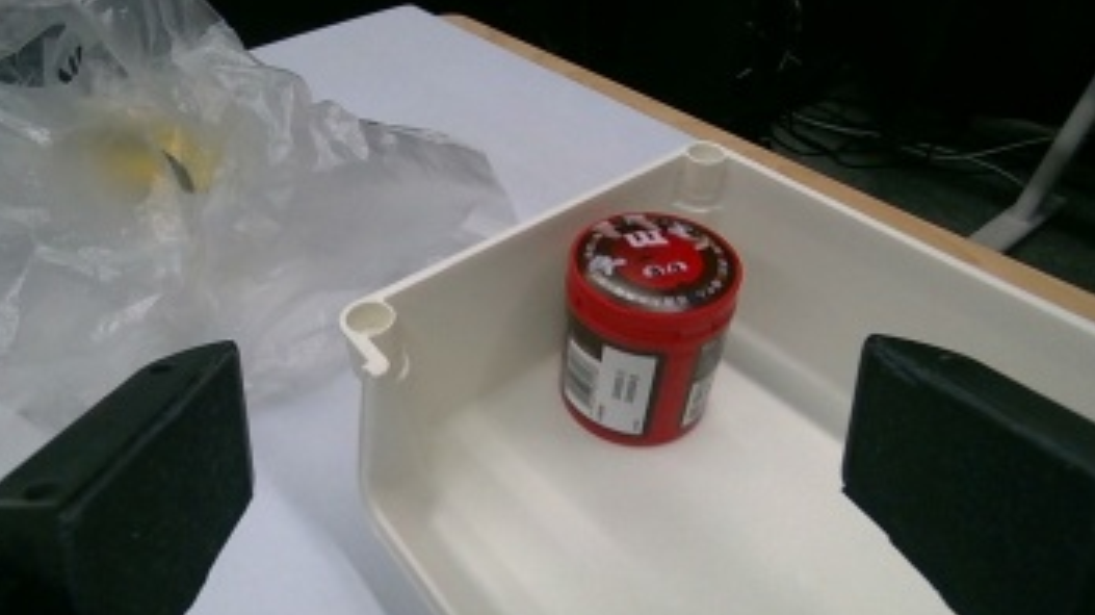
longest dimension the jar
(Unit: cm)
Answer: 9.6cm
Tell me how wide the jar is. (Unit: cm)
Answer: 6.1cm
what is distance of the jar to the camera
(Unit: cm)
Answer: 24.2cm
